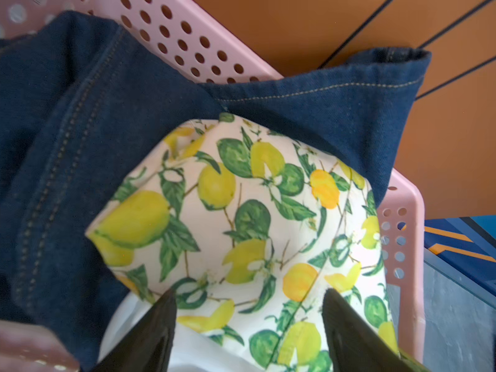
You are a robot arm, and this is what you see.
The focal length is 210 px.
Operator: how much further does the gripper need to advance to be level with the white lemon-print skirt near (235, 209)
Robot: Roughly 2.5 cm.
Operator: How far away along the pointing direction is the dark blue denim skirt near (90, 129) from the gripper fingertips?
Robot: Roughly 3.9 cm.
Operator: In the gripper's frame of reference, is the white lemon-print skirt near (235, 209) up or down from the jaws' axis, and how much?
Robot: Shift 3.0 cm up.
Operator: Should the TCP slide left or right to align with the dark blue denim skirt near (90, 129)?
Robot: That's left.
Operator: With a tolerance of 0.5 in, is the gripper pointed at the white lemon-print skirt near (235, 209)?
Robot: nope
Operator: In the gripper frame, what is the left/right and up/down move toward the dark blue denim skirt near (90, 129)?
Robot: Shift 7.5 cm left and 6.4 cm up.
